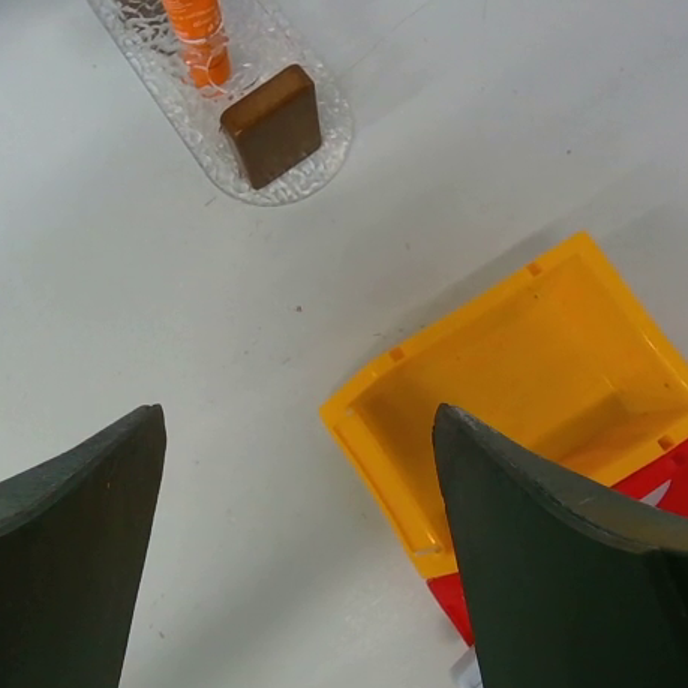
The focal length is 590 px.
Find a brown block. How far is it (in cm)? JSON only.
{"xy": [273, 131], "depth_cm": 36.1}
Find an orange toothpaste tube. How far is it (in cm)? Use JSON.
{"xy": [194, 9], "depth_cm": 35.1}
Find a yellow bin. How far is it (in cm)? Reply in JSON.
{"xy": [553, 355], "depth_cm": 38.2}
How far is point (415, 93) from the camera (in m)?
0.42
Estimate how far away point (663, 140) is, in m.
0.40
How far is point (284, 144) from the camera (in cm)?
38.3
